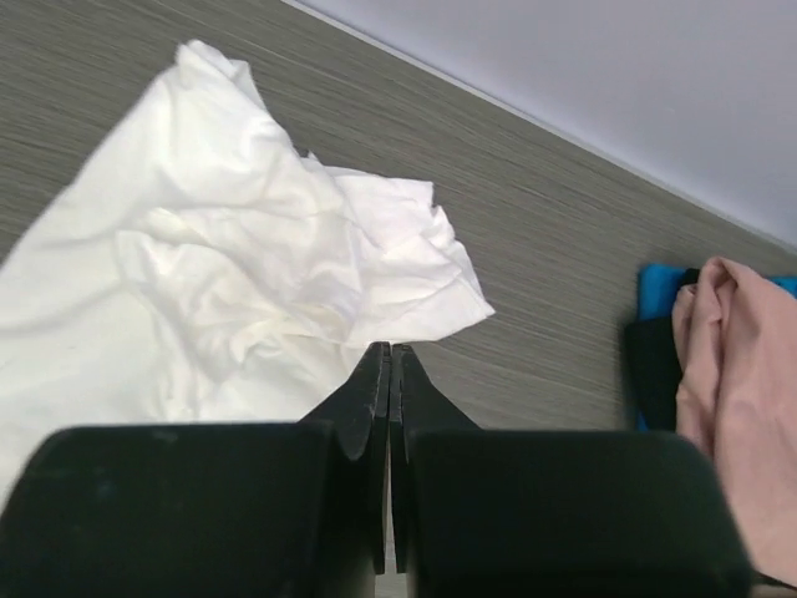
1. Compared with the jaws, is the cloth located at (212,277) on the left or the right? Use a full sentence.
Relative to my fingers, the cloth located at (212,277) is on my left.
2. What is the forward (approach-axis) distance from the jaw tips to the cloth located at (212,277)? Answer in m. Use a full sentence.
Along the gripper's pointing direction, the cloth located at (212,277) lies ahead of the fingertips by 0.113 metres.
